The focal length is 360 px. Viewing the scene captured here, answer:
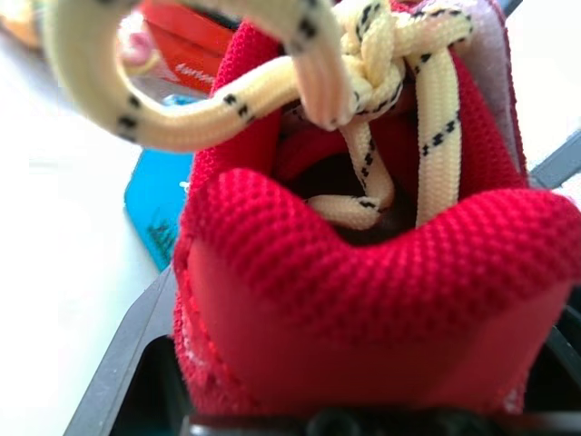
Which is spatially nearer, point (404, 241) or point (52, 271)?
point (404, 241)

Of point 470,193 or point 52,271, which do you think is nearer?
point 470,193

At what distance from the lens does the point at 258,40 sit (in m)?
0.062

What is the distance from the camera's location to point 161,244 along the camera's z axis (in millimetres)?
205

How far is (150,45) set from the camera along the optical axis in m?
0.336

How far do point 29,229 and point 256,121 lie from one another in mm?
176

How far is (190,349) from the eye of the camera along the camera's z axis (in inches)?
2.32

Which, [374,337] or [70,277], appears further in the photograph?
[70,277]

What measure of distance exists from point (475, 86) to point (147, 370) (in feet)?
0.246

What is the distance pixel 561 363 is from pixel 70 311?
18.3cm

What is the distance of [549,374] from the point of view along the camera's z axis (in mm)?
63

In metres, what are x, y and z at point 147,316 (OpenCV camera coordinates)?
(-0.027, 0.019, 0.068)

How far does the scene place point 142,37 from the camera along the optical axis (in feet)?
1.076

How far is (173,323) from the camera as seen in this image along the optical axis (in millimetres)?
65

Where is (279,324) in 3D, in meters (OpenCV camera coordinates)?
(-0.001, 0.015, 0.050)

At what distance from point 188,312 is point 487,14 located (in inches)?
2.84

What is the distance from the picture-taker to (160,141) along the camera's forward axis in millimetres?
57

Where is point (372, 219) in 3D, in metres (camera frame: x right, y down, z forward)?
(0.015, 0.000, 0.064)

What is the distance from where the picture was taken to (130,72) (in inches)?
13.26

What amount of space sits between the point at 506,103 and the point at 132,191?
211 mm

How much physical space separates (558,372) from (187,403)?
6.5cm
